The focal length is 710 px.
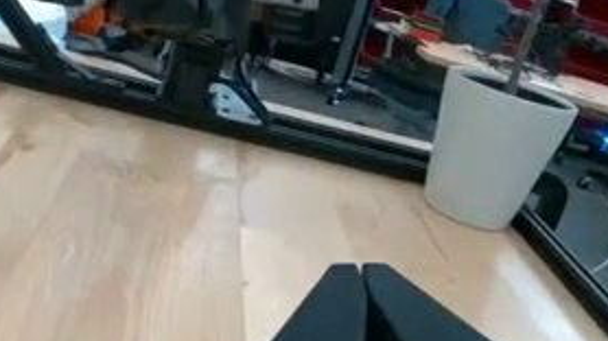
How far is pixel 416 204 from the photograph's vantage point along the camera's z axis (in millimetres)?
715

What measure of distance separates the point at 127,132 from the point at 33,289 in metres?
0.291

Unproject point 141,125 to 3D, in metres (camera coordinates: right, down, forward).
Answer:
(-0.163, -0.045, 0.700)

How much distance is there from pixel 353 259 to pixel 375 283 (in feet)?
1.532

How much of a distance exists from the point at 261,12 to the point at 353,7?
13.545 ft

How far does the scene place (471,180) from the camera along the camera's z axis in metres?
0.691

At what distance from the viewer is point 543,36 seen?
10.333 ft

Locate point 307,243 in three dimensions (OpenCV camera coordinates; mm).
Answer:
(2, 58, 561)

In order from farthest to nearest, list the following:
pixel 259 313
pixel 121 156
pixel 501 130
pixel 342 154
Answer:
pixel 342 154 > pixel 501 130 > pixel 121 156 > pixel 259 313

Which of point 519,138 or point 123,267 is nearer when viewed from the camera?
point 123,267

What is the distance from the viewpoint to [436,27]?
3.522 metres

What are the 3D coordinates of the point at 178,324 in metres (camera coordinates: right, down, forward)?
(-0.073, 0.090, 0.410)

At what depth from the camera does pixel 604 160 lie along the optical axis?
14.029ft

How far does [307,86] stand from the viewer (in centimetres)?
456.5

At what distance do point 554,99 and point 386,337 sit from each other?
0.686 m

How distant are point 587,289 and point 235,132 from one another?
0.370 m

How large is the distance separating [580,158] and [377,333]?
4631 mm

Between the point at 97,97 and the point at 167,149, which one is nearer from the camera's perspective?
the point at 167,149

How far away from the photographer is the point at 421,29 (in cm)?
321.1

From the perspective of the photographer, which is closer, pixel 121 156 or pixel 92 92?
pixel 121 156

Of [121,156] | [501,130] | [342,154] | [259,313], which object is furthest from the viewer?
[342,154]

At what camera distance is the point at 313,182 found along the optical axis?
690 millimetres

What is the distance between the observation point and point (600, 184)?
174.21 inches
